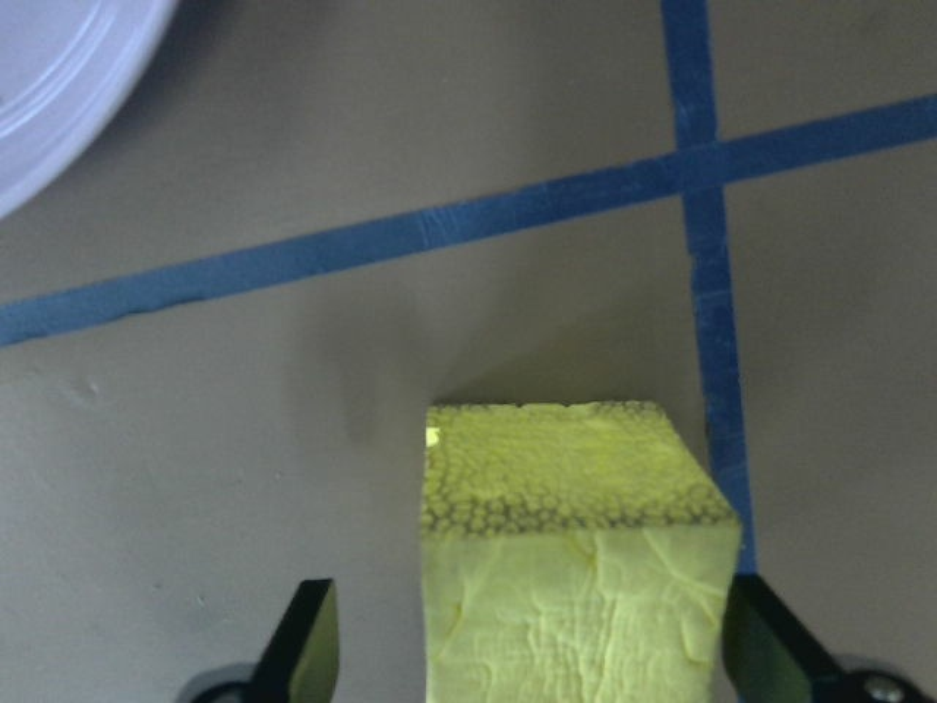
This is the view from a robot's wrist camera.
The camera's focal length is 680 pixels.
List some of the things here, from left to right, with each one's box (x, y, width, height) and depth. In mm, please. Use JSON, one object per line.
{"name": "white plate", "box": [0, 0, 176, 217], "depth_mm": 138}
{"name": "yellow sponge", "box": [422, 403, 319, 300], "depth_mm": 122}

